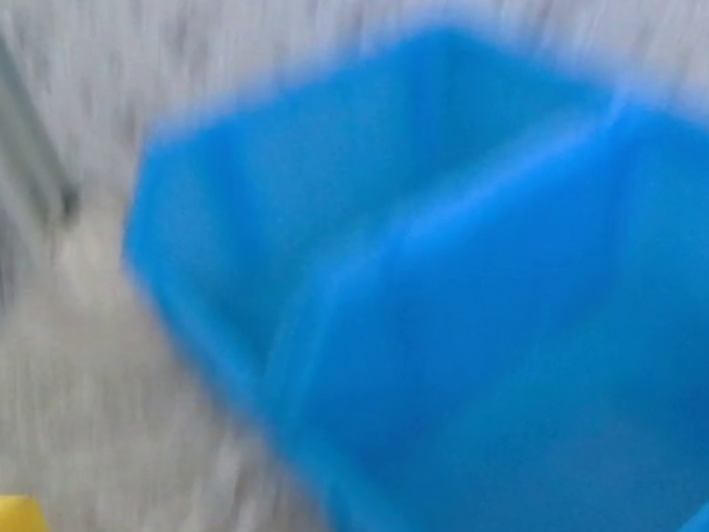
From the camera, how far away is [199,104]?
1.654 feet

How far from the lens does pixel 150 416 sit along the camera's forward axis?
0.372 m

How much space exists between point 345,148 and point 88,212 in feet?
0.692

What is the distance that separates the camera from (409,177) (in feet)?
1.521

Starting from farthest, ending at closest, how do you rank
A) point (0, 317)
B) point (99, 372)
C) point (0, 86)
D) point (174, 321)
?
point (0, 86) → point (0, 317) → point (99, 372) → point (174, 321)

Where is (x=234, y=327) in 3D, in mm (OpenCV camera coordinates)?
(-67, 34, 406)

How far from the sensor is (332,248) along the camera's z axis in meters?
0.452

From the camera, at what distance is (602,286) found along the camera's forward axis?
37.8cm

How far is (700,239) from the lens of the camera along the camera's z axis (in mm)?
336

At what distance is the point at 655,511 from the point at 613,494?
0.059ft

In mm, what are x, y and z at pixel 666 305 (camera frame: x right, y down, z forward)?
(162, 20, 364)

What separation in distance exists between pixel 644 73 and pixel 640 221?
0.141m

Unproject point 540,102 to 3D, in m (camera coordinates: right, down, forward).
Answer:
(0.102, -0.089, 0.388)

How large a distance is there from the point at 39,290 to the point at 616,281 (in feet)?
1.148

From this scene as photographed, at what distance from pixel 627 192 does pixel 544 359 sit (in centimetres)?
9.5

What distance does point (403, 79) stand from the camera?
428 millimetres

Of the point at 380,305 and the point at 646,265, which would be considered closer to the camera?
the point at 380,305

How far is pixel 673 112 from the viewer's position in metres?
0.324

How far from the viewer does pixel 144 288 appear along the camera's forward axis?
0.363 metres

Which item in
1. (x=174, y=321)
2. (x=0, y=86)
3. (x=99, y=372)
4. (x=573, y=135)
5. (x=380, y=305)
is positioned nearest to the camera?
(x=380, y=305)

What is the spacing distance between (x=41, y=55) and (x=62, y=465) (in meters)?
0.286

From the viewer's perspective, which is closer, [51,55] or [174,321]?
[174,321]
